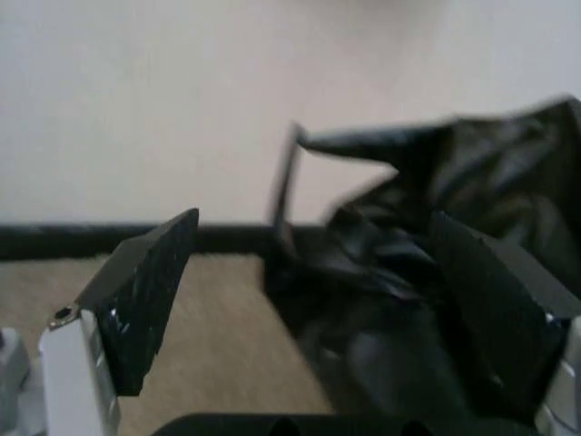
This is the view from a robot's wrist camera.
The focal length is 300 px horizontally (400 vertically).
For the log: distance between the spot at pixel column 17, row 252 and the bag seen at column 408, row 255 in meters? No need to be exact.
0.55 meters.
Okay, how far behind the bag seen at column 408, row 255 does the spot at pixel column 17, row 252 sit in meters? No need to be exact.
0.26 meters.
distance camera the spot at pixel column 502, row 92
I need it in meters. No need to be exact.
0.46 meters.
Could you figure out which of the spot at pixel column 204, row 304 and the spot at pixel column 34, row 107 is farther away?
The spot at pixel column 204, row 304.
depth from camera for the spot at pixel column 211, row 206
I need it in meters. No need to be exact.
0.48 meters.
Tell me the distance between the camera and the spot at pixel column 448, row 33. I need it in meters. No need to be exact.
0.40 meters.
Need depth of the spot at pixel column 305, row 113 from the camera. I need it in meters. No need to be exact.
0.42 meters.
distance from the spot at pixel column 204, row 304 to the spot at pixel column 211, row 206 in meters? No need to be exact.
0.12 meters.
